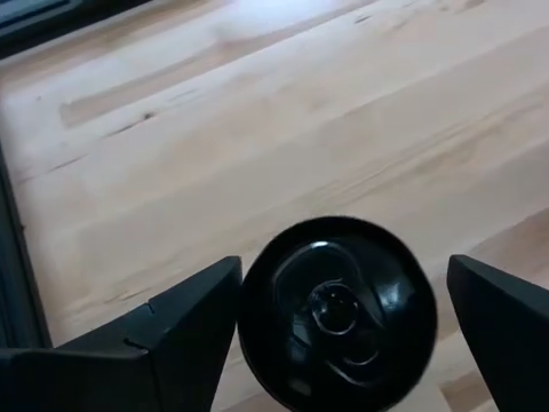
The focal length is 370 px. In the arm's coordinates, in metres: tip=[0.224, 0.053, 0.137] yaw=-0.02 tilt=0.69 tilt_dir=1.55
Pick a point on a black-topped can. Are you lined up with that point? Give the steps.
Black-topped can: at (337, 311)
Where the gripper would land if it went straight down: (349, 273)
Gap right in the image: about -0.004 m
Gap up in the image: about -0.012 m
Image right, in the arm's axes = (cos(yaw), sin(yaw)) = (cos(-0.02), sin(-0.02)) = (1.000, -0.020)
Image up, in the arm's axes = (-sin(yaw), cos(yaw)) = (0.020, 1.000)
Move = gap right * image right + gap up * image up = -0.004 * (1.000, -0.020) + (-0.012) * (0.020, 1.000) = (-0.004, -0.012) m
Goal = tip + move = (0.224, 0.053) + (-0.004, -0.012) = (0.220, 0.041) m
Length of the move = sqrt((-0.004)^2 + (-0.012)^2) = 0.013 m
Lined up (within 0.02 m)? 0.013 < 0.02, so yes
